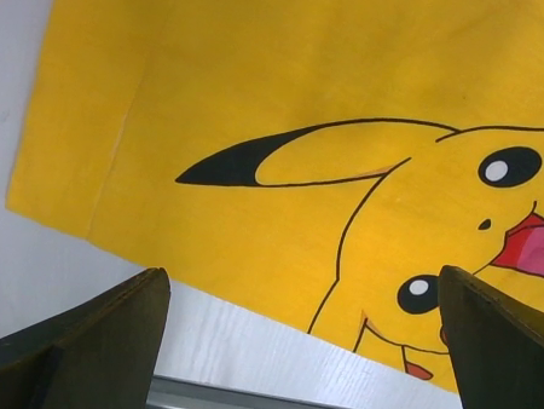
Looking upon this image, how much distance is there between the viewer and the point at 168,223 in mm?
249

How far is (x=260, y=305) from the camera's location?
27.5 centimetres

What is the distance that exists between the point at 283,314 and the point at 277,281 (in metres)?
0.025

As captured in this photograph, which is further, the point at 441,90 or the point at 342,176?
the point at 342,176

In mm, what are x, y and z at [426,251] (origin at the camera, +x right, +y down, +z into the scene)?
(83, 25, 249)

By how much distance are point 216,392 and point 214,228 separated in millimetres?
137

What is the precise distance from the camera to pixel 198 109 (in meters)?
0.217

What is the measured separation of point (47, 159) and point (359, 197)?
153 mm

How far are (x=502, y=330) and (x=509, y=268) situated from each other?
175 mm

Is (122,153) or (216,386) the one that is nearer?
(122,153)

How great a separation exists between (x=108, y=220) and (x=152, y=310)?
128mm

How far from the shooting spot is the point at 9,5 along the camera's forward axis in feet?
0.655

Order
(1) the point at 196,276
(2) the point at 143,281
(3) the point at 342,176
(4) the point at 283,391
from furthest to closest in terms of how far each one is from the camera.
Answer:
1. (4) the point at 283,391
2. (1) the point at 196,276
3. (3) the point at 342,176
4. (2) the point at 143,281

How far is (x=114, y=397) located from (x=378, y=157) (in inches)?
6.26

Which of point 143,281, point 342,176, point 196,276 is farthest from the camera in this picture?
point 196,276

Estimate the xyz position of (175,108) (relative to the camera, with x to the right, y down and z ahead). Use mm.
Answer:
(-43, -43, 217)

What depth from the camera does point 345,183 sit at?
0.231 m

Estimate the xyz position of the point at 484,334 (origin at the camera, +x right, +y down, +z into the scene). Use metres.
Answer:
(0.050, 0.031, 0.107)

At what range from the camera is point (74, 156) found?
0.233m

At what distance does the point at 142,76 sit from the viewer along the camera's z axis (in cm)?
21.0

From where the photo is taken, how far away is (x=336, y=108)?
0.696ft

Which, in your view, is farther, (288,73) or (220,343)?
(220,343)

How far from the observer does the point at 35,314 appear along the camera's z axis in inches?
11.34
